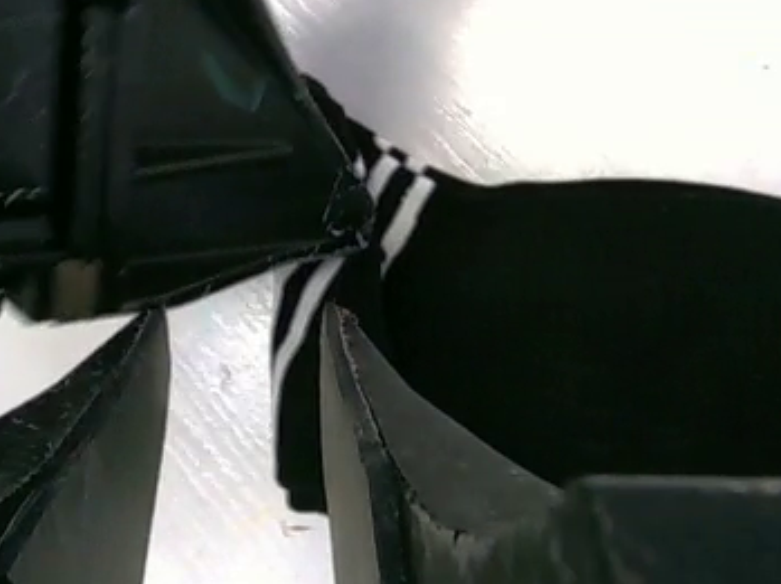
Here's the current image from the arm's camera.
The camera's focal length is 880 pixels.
Query: In a straight line, how far is the detail-less black sock from the fingertips? Answer in millimetres. Return JSON.
Result: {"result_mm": 80}
